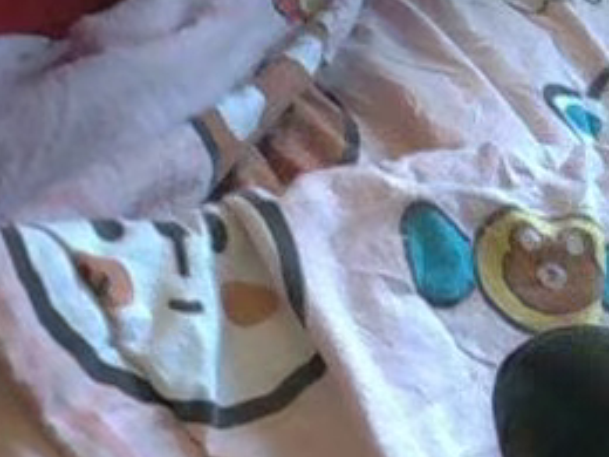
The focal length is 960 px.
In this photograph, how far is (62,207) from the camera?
388 millimetres

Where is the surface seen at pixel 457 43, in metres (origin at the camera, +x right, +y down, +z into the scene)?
(0.091, -0.112, 0.619)

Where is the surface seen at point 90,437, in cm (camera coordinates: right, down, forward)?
(-7.6, 7.3, 32.5)

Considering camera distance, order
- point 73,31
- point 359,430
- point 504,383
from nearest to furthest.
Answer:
1. point 504,383
2. point 359,430
3. point 73,31

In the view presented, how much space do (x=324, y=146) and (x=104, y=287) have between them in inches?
7.84

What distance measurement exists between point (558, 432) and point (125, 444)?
0.262 metres

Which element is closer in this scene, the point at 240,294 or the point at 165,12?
the point at 240,294

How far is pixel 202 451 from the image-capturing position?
0.343m

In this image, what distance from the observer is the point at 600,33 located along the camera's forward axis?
668mm

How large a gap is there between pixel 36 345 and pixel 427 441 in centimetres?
14.7

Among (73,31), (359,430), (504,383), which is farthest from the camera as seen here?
(73,31)

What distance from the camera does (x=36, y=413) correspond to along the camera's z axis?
0.319 m

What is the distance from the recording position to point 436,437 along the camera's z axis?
360mm

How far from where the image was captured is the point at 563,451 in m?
0.090

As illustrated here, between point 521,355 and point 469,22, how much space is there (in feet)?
1.878

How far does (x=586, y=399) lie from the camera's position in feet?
0.283

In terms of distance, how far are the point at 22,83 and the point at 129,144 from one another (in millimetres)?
71

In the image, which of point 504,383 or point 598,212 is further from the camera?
point 598,212

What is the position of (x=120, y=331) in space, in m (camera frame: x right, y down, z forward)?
(-0.069, 0.038, 0.348)

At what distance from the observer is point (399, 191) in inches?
16.51

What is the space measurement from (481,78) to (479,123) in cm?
4.7

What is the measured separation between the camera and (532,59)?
0.626m

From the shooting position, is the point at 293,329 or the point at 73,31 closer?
the point at 293,329
